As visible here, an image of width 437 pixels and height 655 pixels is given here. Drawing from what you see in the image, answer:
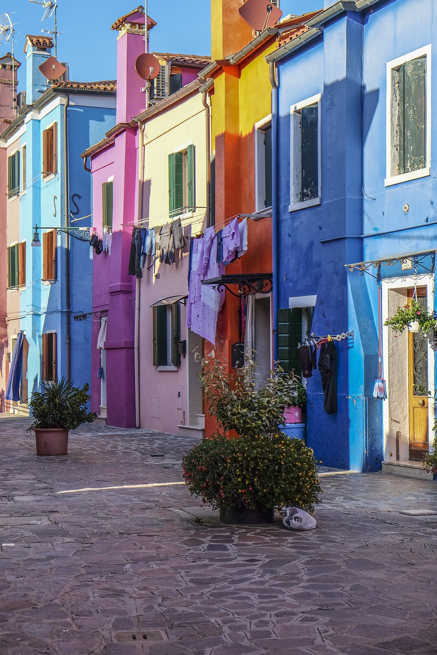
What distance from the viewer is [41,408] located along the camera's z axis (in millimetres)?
16125

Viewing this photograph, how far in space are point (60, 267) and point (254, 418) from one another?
67.0ft

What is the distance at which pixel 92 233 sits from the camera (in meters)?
25.2

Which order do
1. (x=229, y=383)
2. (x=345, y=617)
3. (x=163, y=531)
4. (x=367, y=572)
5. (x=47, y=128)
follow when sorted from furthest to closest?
1. (x=47, y=128)
2. (x=229, y=383)
3. (x=163, y=531)
4. (x=367, y=572)
5. (x=345, y=617)

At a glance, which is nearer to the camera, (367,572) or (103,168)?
(367,572)

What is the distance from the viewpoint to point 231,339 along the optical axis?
1716 centimetres

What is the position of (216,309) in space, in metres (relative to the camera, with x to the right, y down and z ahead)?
(-0.03, -0.34, 17.38)

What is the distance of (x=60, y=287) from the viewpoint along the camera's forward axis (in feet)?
92.6

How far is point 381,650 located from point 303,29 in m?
12.0

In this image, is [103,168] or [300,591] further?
[103,168]

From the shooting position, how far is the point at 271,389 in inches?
355

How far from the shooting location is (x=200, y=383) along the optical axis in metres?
19.4

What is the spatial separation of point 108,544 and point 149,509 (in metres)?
1.85

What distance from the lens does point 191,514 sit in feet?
30.1

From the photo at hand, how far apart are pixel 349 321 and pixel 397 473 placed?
88.6 inches

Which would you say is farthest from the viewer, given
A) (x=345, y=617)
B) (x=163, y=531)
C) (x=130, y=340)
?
(x=130, y=340)

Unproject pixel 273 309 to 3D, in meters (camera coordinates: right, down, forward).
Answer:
(0.94, -0.31, 15.70)

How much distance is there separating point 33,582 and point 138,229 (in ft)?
52.4

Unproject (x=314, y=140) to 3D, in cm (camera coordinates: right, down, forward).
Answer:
(151, -296, 1448)

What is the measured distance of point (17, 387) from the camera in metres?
32.9

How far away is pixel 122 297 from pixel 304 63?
10000 mm

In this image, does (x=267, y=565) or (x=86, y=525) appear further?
(x=86, y=525)

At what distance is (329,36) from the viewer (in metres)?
13.7
